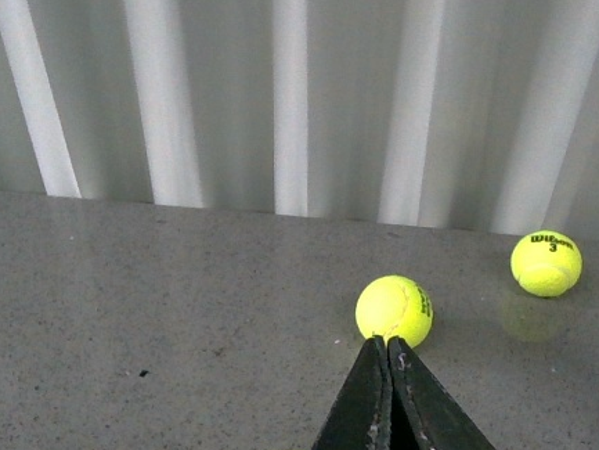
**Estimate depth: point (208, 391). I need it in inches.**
17.4

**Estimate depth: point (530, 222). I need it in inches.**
25.9

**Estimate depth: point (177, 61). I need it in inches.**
23.8

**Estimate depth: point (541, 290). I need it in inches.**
21.6

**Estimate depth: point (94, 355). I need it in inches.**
18.6

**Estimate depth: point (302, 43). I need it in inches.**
22.6

